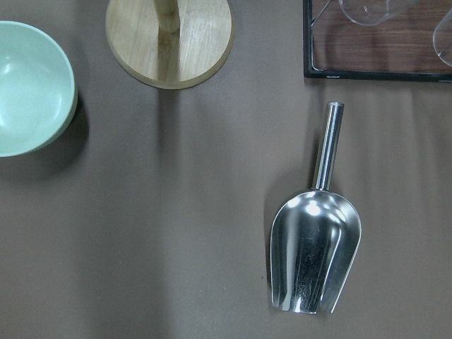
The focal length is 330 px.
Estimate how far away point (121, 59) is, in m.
0.372
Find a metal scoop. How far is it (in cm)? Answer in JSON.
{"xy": [316, 229], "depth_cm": 35.6}
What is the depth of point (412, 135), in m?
0.406
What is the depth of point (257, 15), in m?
0.400
